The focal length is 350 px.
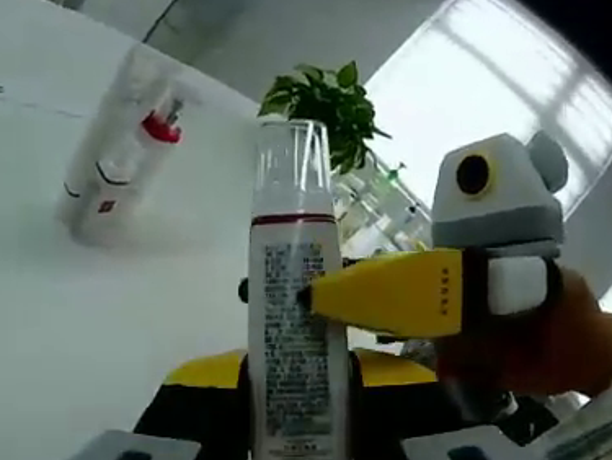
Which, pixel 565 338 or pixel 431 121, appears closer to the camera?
pixel 565 338

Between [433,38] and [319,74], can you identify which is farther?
[433,38]

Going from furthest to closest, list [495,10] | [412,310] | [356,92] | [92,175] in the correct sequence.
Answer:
[495,10]
[356,92]
[92,175]
[412,310]

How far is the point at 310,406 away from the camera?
85 millimetres

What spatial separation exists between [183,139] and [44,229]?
0.42 m

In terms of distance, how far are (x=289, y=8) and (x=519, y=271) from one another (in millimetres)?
3029

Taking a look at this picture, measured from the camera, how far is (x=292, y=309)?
0.10 meters

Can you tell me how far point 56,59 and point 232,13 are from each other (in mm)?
2750

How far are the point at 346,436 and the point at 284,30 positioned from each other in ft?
9.75

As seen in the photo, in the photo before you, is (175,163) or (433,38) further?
(433,38)

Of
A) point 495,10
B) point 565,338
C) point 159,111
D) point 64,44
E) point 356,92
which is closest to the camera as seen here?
point 565,338

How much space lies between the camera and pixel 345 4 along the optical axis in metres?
2.33

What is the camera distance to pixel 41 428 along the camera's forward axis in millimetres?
143

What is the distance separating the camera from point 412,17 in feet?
7.17

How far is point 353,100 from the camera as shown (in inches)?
38.21

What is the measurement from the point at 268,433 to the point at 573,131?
108.68 inches

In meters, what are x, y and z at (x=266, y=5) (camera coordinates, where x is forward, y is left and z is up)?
(2.533, 0.330, 1.946)

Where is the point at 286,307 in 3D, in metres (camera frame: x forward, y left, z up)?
(0.098, 0.006, -0.023)

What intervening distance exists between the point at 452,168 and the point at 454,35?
2.61 meters

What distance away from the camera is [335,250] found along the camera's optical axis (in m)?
0.10

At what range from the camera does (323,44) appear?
2.42m

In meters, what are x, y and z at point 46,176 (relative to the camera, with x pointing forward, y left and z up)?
(0.290, 0.278, 0.050)

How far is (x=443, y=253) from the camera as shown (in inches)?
3.71
